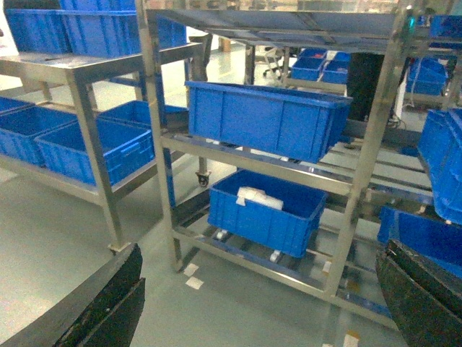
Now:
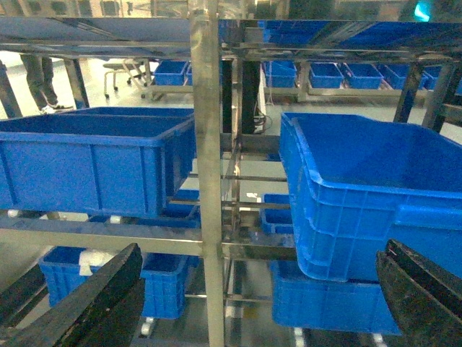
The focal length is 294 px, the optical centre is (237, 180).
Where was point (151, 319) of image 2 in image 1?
[278, 253]
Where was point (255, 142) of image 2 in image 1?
[394, 133]
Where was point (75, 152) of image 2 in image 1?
[271, 105]
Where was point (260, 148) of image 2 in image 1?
[396, 141]
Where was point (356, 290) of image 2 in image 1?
out of view
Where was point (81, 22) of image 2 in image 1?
[307, 15]
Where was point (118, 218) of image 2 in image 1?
[286, 159]
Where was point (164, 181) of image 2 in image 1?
[327, 137]
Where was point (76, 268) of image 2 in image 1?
[234, 198]
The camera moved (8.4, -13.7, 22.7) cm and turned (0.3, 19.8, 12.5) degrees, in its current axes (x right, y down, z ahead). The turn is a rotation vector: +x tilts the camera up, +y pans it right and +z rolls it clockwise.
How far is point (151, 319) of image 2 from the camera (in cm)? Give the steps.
Match in image 1: (278, 253)
Lens distortion: small
Corrected for the turn = (278, 253) rotated by (-0.3, -19.8, -12.5) degrees = (191, 255)
Disparity in y = 255 - 319 = -64 px
Pixels from centre = 255 - 180 = 75 px
Depth = (focal length × move down - pixels from centre × move ahead) / disparity = (294 × (-13.7) - 75 × 22.7) / (-64) = (-4027.8 - 1702.5) / (-64) = -5730.3 / (-64) = 89.5 cm
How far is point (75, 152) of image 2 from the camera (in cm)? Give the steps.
Match in image 1: (271, 105)
Lens distortion: small
Corrected for the turn = (271, 105) rotated by (-0.3, -19.8, -12.5) degrees = (151, 110)
Disparity in x = 151 - 75 = 76 px
Pixels from centre = 151 - 237 = -86 px
Depth = (focal length × move right - pixels from centre × move ahead) / disparity = (294 × 8.4 - (-86) × 22.7) / 76 = (2469.6 - (-1952.2)) / 76 = 4421.8 / 76 = 58.2 cm
